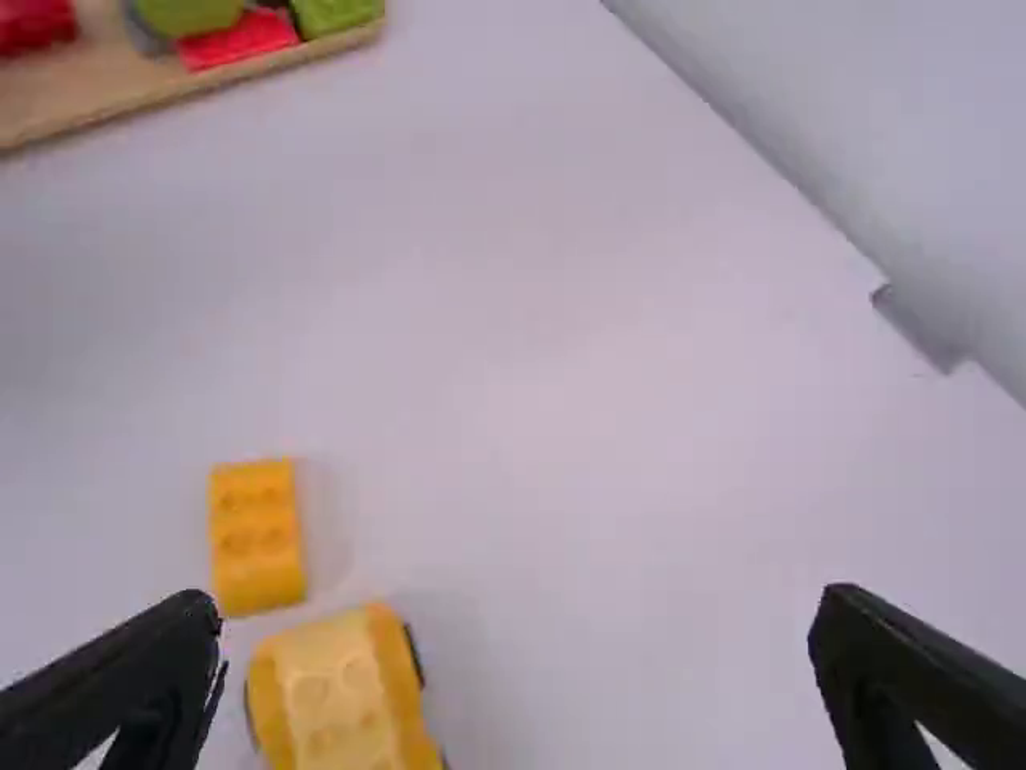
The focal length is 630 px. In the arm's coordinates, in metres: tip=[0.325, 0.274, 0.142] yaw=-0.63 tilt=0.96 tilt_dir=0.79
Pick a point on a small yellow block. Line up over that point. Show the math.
Small yellow block: pixel (258, 538)
Spot straight below the gripper: (429, 687)
Gap right in the image ~ -0.070 m
Gap up in the image ~ 0.050 m
Image right, in the arm's axes = (cos(yaw), sin(yaw)) = (cos(-0.63), sin(-0.63)) = (0.808, -0.589)
Image up, in the arm's axes = (-sin(yaw), cos(yaw)) = (0.589, 0.808)
Move = gap right * image right + gap up * image up = -0.070 * (0.808, -0.589) + 0.050 * (0.589, 0.808) = (-0.027, 0.082) m
Target = tip + move = (0.325, 0.274) + (-0.027, 0.082) = (0.298, 0.356) m
Distance to move = sqrt((-0.027)**2 + 0.082**2) = 0.086 m
Lined up to begin with (within 0.02 m)? 0.086 >= 0.02, so no
